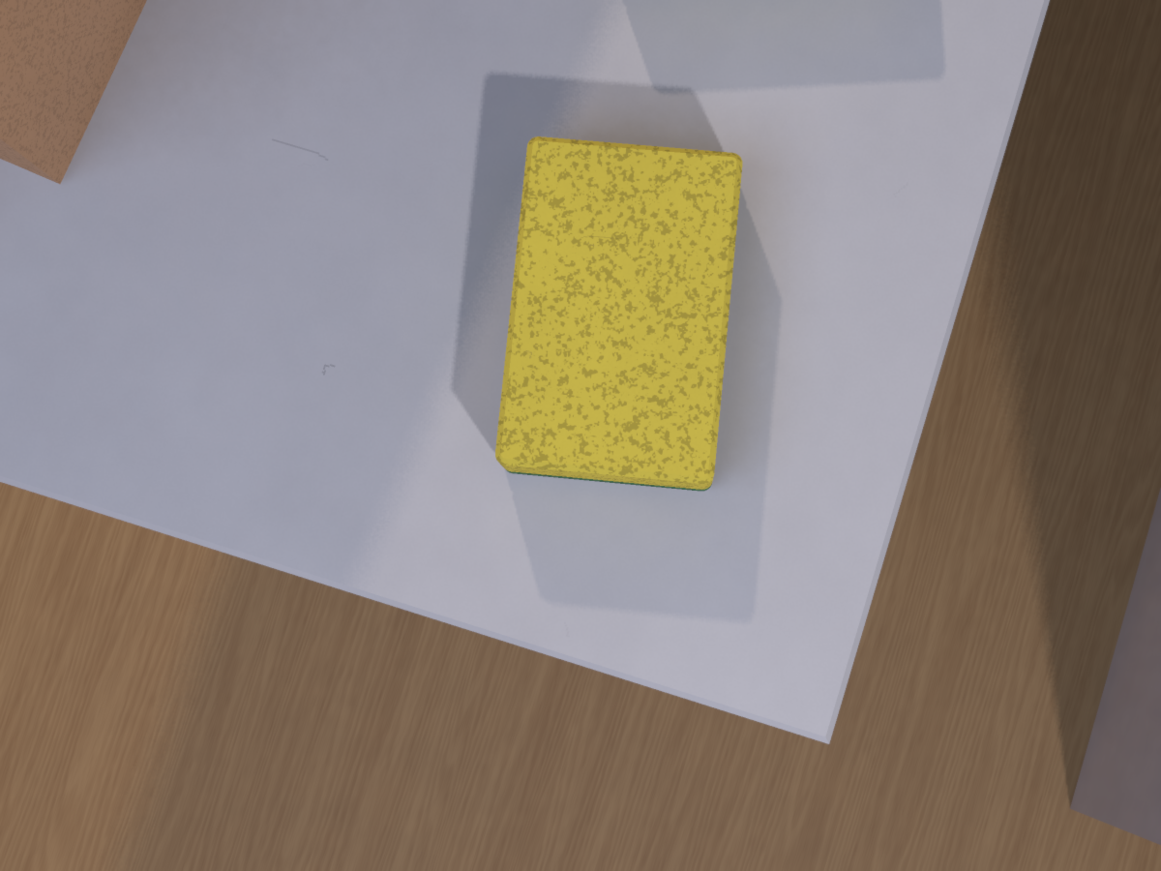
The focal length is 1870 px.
Operator: What's the z-distance of the sponge at (619, 314) from the camera?
A. 70.6in B. 23.8in C. 41.0in D. 121.7in
Robot: B.
Operator: The sponge at (619, 314) width?
A. 2.8in B. 9.4in C. 6.3in D. 4.2in
Robot: A.
Operator: What would a ruler say the sponge at (619, 314) is, lengthwise?
A. 4.3in B. 2.4in
Robot: A.
